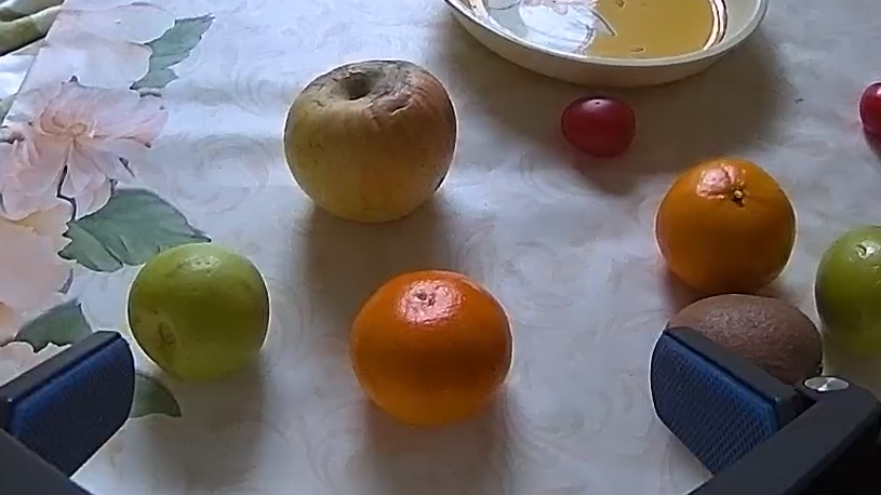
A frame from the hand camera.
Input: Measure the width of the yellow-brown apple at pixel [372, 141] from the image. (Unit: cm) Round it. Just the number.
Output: 7
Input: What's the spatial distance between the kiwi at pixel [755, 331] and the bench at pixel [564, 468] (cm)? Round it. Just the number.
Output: 8
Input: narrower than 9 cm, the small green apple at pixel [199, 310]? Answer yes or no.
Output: Yes.
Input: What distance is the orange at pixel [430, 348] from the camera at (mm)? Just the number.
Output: 260
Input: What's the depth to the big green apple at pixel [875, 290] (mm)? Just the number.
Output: 263
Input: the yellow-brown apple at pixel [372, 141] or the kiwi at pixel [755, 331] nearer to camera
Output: kiwi
